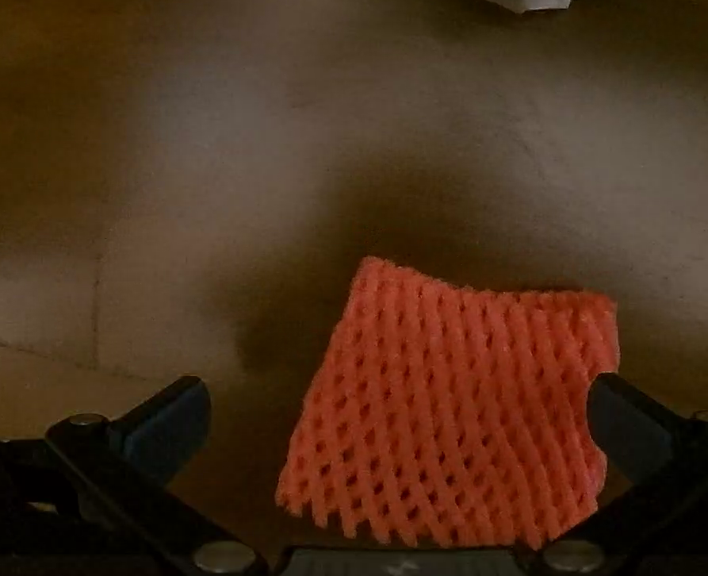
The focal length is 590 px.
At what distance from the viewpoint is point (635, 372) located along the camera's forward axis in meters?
0.17

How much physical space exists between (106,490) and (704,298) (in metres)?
0.17

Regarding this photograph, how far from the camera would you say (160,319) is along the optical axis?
0.19m

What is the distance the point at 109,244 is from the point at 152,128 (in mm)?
41

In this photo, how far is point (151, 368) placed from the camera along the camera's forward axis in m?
0.19

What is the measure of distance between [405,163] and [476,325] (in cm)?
5.1

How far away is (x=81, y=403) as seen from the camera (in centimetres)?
19.9

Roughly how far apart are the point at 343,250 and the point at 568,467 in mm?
93

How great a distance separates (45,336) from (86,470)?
0.420 ft

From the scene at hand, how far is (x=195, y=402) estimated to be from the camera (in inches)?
5.34

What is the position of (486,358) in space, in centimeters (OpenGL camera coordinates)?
(3.7, -2.0, -16.6)

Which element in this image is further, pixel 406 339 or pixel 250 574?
pixel 406 339

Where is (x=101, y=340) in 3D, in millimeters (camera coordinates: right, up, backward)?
(-88, -19, -193)

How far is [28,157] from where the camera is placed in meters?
0.18

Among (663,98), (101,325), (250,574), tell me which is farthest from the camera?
(101,325)

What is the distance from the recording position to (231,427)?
0.19m

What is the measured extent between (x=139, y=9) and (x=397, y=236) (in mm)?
111

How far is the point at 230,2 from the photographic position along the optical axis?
16.6 cm

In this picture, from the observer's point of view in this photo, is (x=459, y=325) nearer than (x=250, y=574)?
No

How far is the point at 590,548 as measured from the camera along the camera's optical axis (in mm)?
61

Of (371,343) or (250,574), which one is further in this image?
(371,343)

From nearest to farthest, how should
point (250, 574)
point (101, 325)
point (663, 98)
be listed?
point (250, 574) → point (663, 98) → point (101, 325)

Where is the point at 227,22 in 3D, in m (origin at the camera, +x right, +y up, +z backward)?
(-0.040, 0.080, -0.167)
